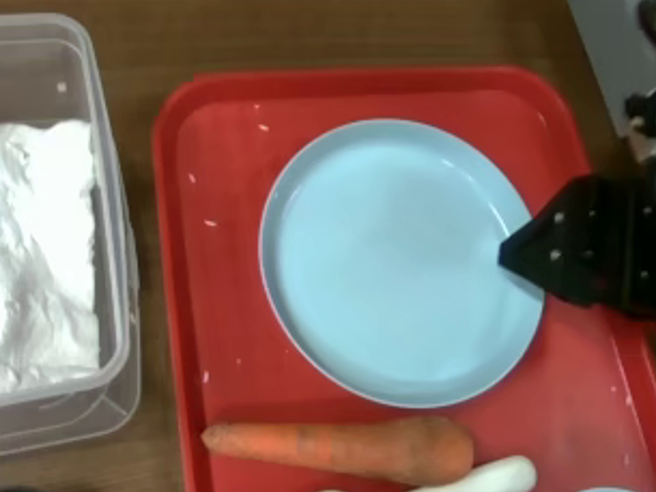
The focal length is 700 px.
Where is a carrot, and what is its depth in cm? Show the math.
Position in the image: (414, 452)
Edges: (214, 451), (472, 451)
Size in the image = 472 - 214 = 258 px
Actual size ~ 13.9 cm
Depth = focal length * actual size / size in the image = 700 * 13.9 / 258 = 37.7 cm
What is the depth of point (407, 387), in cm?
41.3
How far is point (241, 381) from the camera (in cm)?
39.9
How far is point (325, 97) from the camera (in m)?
0.482
